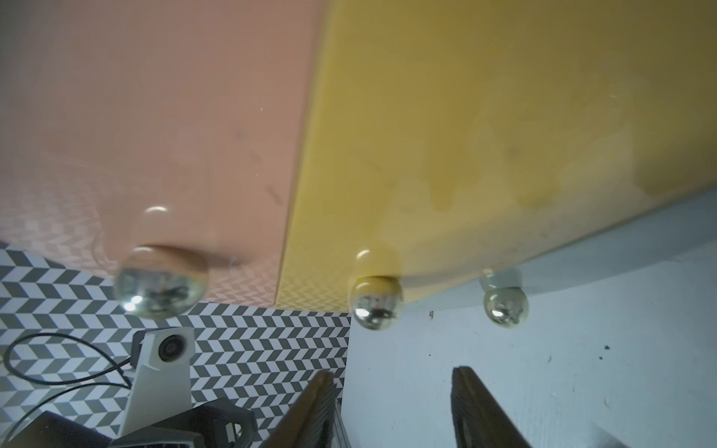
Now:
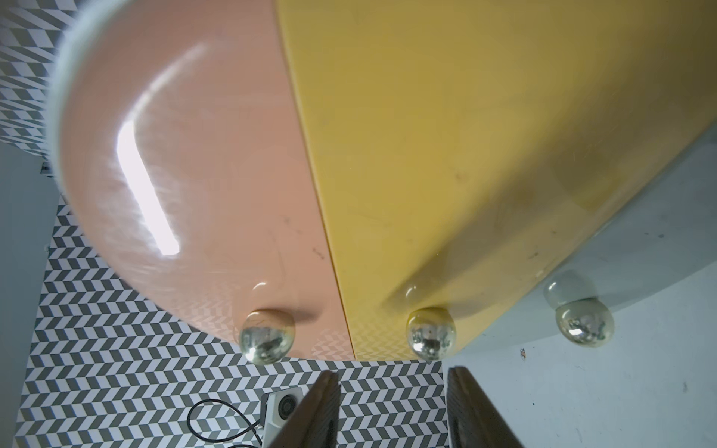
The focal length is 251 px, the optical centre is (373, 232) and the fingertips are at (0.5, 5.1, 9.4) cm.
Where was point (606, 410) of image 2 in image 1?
[489, 368]
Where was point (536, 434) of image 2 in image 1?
[425, 378]
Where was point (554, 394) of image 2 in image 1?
[450, 350]
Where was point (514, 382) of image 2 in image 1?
[418, 336]
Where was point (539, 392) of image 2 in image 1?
[437, 347]
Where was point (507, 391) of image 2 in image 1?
[409, 342]
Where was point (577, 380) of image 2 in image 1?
[473, 343]
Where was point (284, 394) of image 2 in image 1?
[168, 334]
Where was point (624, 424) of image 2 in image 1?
[499, 380]
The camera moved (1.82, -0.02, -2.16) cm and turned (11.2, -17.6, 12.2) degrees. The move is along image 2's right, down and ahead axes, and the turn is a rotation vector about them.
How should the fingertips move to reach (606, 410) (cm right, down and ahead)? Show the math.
In image 1: (489, 368)
Lens distortion: small, but non-square pixels can throw off triangulation
Estimated depth ≈ 16.4 cm
Right of the camera ≈ 15.3 cm
Down from the camera ≈ 10.9 cm
Offset = (right, down, depth) − fingertips = (15.3, 10.9, 16.4) − (0.5, 5.1, 9.4) = (14.8, 5.8, 7.0) cm
Would closing now pinch that exact spot? no
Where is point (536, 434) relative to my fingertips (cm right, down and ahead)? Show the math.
In image 1: (425, 378)
Lens distortion: small, but non-square pixels can throw off triangulation
Estimated depth ≈ 23.2 cm
Right of the camera ≈ 15.0 cm
Down from the camera ≈ 17.5 cm
Offset = (right, down, depth) − fingertips = (15.0, 17.5, 23.2) − (0.5, 5.1, 9.4) = (14.5, 12.4, 13.8) cm
Would closing now pinch that exact spot? no
